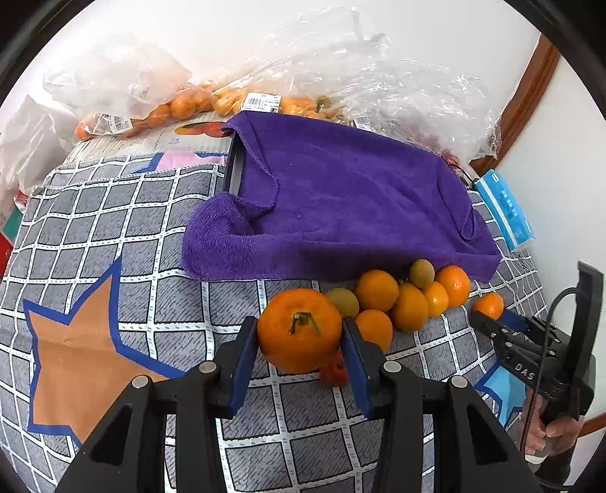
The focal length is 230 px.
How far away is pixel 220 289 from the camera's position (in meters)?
0.161

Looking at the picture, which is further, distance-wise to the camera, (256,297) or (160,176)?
(160,176)

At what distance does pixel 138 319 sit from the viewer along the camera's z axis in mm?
129

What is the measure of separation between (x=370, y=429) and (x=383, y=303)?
93 mm

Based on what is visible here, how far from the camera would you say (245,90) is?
10.77 inches

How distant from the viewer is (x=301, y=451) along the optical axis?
110 mm

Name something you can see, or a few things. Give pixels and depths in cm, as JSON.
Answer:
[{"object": "green stem", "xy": [297, 315], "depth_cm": 9.5}, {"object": "purple towel", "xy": [341, 205], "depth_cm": 22.8}, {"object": "small red fruit", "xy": [333, 374], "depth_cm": 13.2}, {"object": "checked tablecloth", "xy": [114, 220], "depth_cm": 16.4}]

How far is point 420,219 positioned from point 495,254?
11.9 centimetres

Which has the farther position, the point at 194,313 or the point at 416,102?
the point at 416,102

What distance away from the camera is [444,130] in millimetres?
285

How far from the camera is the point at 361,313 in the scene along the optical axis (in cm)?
15.8

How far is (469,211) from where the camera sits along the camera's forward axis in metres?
0.261

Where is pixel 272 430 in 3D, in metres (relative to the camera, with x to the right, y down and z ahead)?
(-0.016, 0.102, 0.116)

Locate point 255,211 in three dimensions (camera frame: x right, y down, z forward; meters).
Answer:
(-0.037, -0.043, 0.188)

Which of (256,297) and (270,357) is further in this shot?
(256,297)

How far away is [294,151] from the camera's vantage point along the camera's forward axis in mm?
260

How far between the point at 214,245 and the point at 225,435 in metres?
0.119

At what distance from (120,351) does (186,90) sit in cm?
36.2
